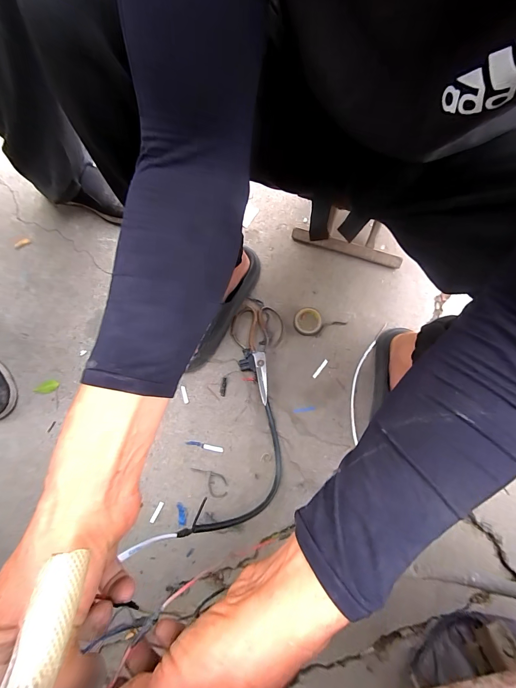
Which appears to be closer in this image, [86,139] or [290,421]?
[86,139]

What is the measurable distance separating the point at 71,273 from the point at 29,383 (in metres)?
0.249

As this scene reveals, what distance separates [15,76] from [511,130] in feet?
1.988

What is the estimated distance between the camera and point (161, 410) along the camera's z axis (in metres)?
0.228

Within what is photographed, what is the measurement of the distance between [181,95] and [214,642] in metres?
0.323

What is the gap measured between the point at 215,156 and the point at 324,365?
1.534ft

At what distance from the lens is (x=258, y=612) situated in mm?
163

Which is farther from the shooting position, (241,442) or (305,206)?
(305,206)

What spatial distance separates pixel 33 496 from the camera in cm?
55.7

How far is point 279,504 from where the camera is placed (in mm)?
560

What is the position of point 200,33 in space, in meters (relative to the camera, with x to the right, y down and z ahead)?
(-0.035, -0.186, 0.181)

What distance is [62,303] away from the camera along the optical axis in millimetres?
665

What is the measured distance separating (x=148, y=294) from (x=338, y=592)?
21.2 cm

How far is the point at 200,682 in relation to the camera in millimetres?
150

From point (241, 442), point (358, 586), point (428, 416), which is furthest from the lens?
point (241, 442)

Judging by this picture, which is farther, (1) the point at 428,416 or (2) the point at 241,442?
(2) the point at 241,442

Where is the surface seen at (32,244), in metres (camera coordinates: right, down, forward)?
(-0.514, -0.227, 0.688)

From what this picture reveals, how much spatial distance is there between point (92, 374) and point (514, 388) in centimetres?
25.8

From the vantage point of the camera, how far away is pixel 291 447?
1.905ft

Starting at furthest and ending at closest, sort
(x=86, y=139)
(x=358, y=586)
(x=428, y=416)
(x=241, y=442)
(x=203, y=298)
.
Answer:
(x=241, y=442)
(x=86, y=139)
(x=203, y=298)
(x=428, y=416)
(x=358, y=586)

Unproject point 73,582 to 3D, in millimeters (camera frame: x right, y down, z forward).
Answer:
(-85, 110, 139)

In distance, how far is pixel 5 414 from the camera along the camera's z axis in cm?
59.0

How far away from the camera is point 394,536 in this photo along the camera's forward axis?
0.554 feet
